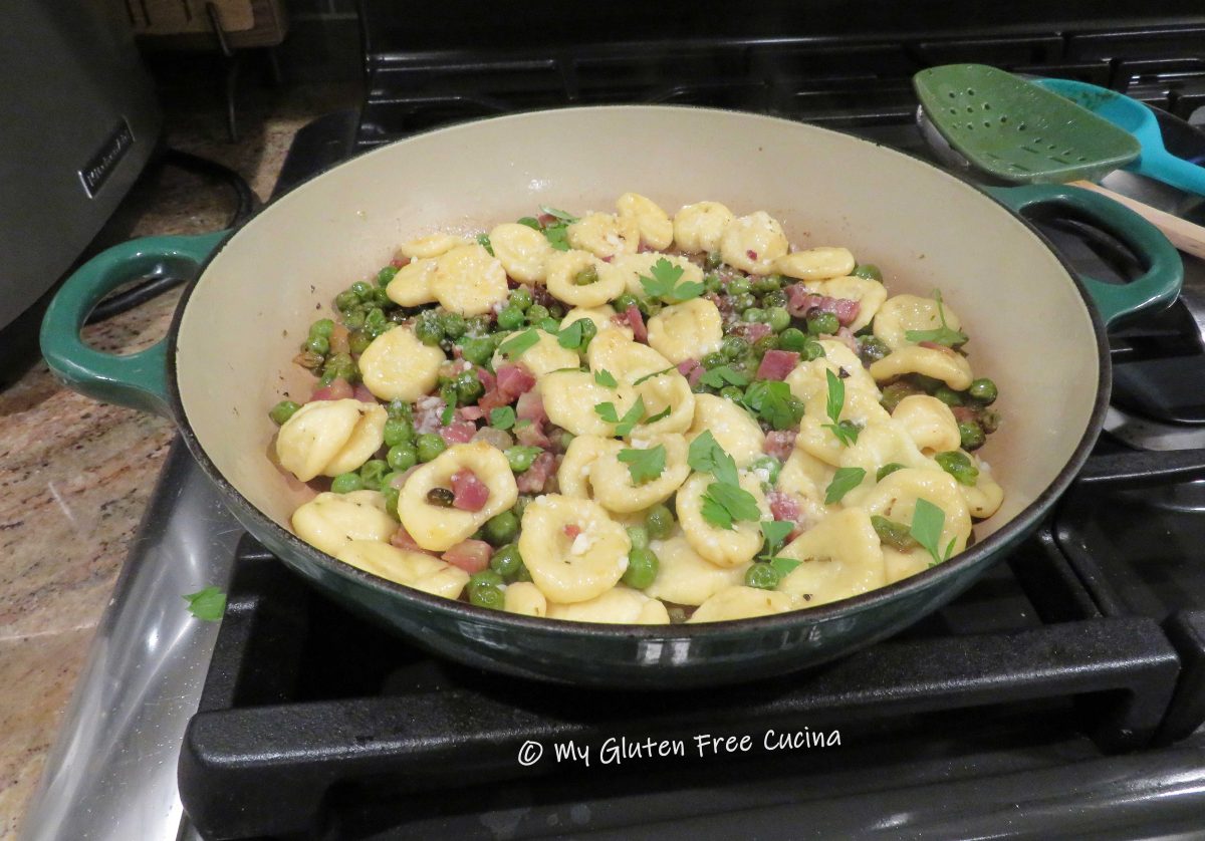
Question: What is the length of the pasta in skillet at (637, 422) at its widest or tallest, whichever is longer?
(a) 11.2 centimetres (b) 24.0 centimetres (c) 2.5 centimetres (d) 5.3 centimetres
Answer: (b) 24.0 centimetres

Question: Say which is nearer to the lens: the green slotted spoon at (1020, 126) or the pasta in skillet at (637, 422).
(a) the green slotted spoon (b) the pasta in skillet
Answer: (b) the pasta in skillet

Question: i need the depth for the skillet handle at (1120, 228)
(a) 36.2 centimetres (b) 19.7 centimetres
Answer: (a) 36.2 centimetres

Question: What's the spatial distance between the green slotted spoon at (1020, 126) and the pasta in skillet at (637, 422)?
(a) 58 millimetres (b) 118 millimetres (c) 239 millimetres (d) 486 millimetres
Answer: (c) 239 millimetres

